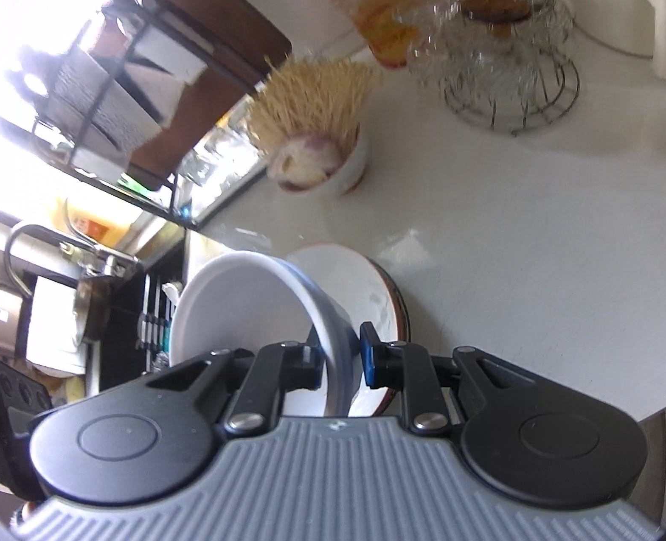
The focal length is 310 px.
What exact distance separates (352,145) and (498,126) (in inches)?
6.11

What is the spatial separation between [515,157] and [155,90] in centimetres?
43.2

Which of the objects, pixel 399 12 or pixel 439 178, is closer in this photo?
pixel 399 12

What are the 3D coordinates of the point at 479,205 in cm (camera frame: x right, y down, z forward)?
(13.5, -5.9, 26.0)

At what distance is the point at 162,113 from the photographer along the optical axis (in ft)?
1.13

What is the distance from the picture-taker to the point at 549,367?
7.47 inches

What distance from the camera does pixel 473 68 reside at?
8.10 inches

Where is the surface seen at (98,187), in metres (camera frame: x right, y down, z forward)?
(-0.385, -0.128, 0.392)

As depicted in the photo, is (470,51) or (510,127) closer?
(470,51)

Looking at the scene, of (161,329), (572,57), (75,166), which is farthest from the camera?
(161,329)

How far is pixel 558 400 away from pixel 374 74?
0.33 meters

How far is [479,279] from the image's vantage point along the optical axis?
24.5 centimetres

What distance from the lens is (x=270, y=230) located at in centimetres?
42.4

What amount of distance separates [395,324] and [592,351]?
161 mm

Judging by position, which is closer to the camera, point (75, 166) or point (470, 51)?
point (470, 51)

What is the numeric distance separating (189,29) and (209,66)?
0.08 meters

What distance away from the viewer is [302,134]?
0.29 meters

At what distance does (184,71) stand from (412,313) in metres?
0.38

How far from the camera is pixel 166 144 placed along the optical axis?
0.44 meters

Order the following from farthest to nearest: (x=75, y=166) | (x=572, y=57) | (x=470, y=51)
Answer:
(x=75, y=166) → (x=572, y=57) → (x=470, y=51)

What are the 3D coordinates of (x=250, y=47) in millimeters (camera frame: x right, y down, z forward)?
(-117, -307, 340)

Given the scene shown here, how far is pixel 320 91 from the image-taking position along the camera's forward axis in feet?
0.95

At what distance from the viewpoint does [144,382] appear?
6.6 cm
